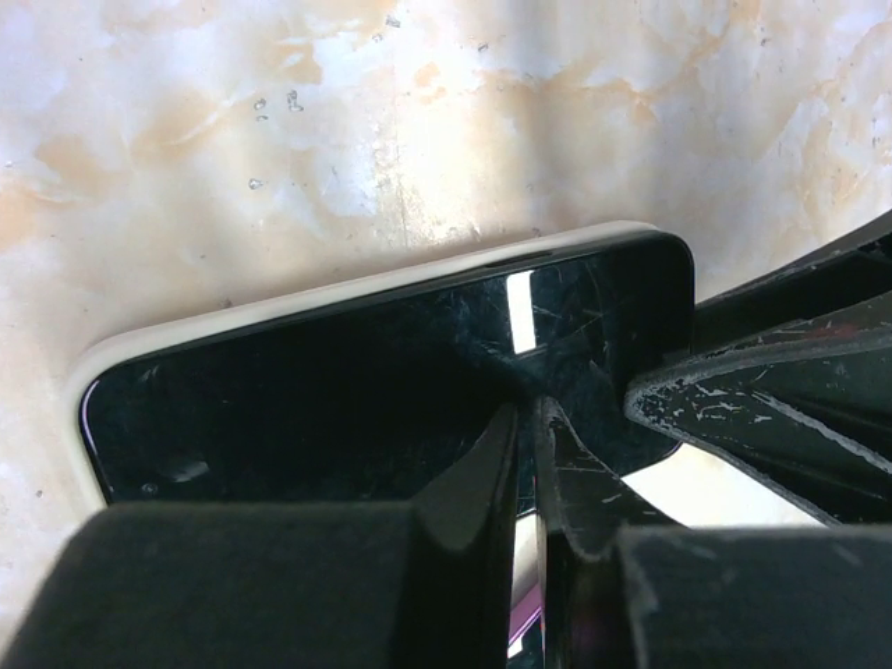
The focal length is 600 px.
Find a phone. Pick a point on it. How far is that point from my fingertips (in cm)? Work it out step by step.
Where the fingertips would meet: at (527, 413), depth ≈ 14.9 cm
Phone: at (314, 396), depth ≈ 13.1 cm
Ahead = object depth - fingertip depth = 13.1 - 14.9 = -1.8 cm
Right of the fingertips ≈ -4.6 cm
Down from the fingertips ≈ -0.6 cm
Total distance = sqrt(ahead^2 + right^2 + down^2) = sqrt((-1.8)^2 + (-4.6)^2 + (-0.6)^2) = 5.0 cm
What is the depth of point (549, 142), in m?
0.16
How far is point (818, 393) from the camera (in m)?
0.14
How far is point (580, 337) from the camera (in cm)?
15.8
